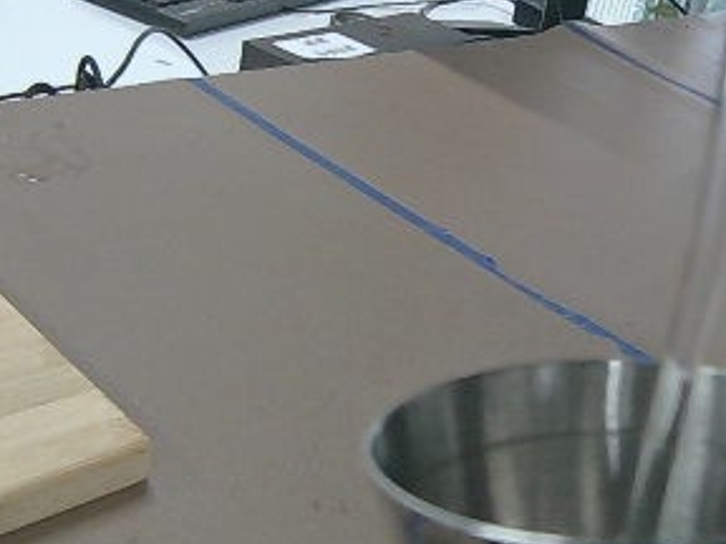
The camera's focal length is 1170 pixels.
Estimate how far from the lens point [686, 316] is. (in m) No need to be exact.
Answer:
0.58 meters
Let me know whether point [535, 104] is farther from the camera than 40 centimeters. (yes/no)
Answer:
yes
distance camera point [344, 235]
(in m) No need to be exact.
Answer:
0.61 meters
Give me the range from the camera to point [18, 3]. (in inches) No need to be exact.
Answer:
45 inches
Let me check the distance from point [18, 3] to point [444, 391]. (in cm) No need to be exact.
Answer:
109 centimeters
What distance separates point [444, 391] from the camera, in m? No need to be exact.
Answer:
0.13 meters
